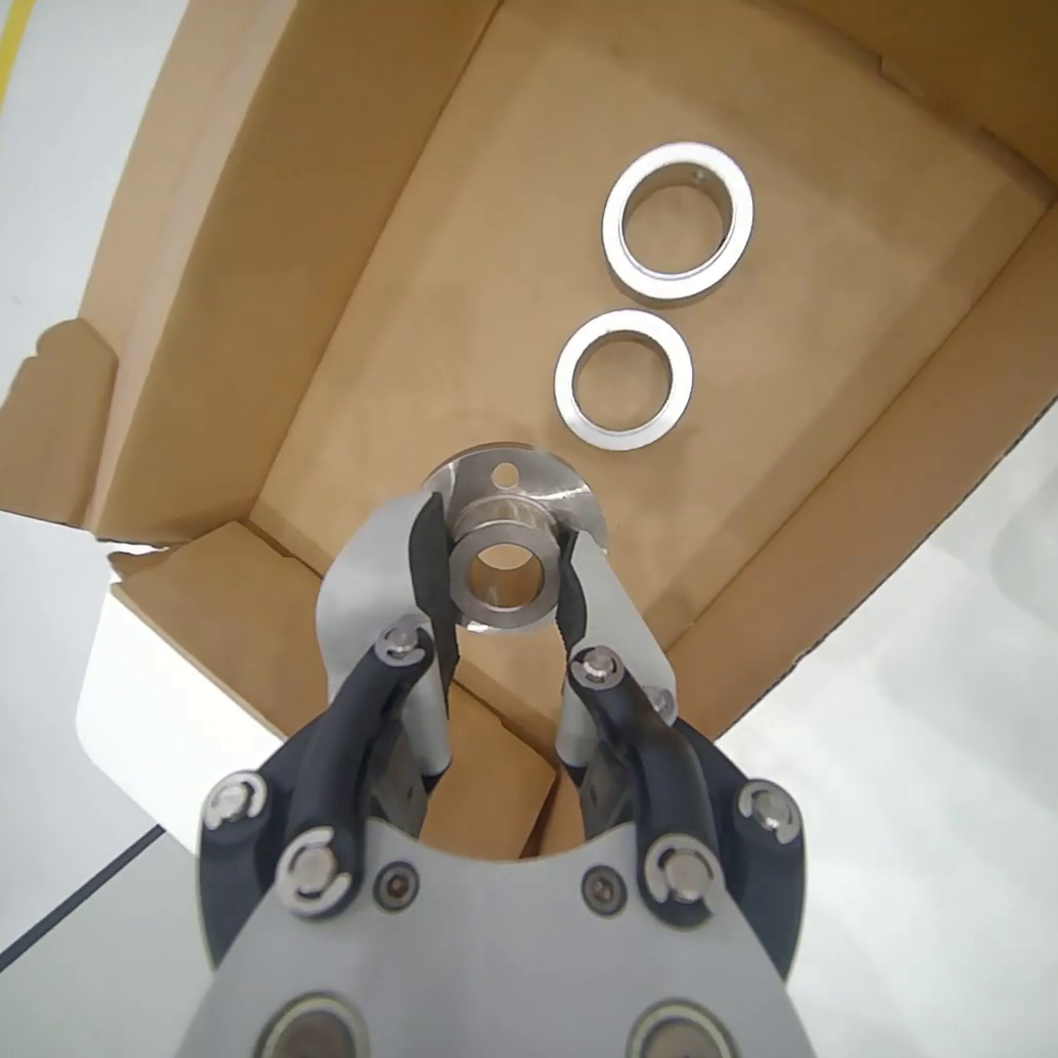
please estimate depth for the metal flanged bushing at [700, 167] The depth is 15.6 centimeters.
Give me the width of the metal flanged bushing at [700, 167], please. Somewhere near 4.9 centimeters.
